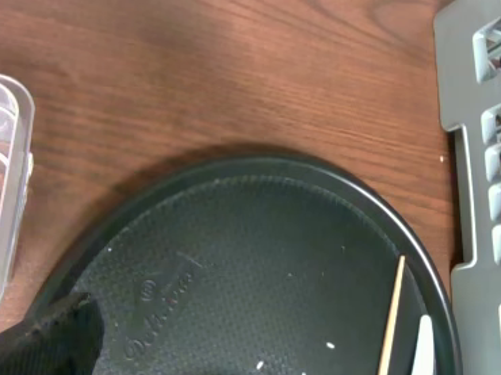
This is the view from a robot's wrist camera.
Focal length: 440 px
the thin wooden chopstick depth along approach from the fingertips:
0.27 m
